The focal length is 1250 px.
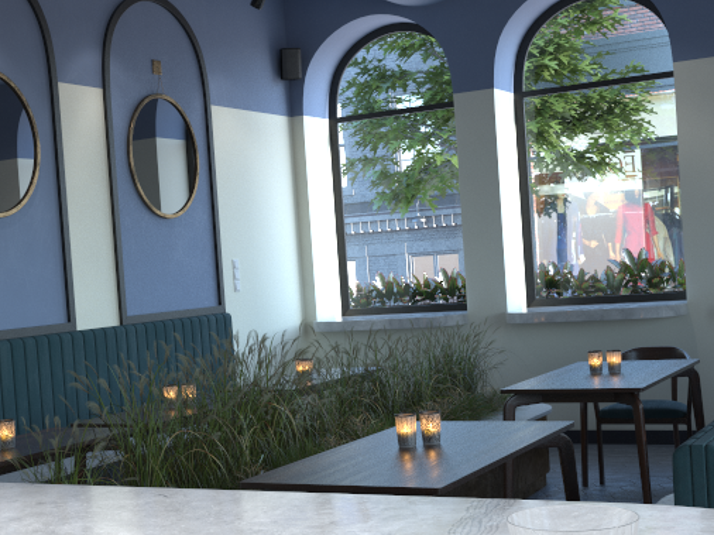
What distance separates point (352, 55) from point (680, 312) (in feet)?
11.5

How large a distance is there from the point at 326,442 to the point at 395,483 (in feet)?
7.65

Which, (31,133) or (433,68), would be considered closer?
(31,133)

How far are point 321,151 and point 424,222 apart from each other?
1.05 m

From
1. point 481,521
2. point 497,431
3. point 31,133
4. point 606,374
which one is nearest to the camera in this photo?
point 481,521

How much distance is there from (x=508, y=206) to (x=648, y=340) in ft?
4.84

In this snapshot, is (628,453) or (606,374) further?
(628,453)

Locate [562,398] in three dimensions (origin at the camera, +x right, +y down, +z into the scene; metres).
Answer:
(1.02, 0.66, 6.41)

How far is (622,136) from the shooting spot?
9729 millimetres

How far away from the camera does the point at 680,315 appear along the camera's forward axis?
353 inches

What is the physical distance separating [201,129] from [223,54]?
708mm

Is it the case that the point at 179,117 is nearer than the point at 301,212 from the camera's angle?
Yes

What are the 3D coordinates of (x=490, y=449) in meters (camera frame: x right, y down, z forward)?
(0.46, 0.64, 4.42)

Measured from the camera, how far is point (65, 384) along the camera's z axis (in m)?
7.33

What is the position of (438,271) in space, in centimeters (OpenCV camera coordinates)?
(66, 4, 1038)

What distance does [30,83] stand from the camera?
24.1ft

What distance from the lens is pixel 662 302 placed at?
9336mm

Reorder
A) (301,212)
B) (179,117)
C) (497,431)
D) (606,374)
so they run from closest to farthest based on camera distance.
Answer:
(497,431), (606,374), (179,117), (301,212)

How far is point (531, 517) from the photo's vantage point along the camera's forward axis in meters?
1.13

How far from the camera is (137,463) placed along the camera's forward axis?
15.1 feet

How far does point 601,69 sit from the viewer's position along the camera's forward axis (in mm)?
9781

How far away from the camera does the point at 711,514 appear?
5.10 ft

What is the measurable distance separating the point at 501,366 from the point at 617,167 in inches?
68.3
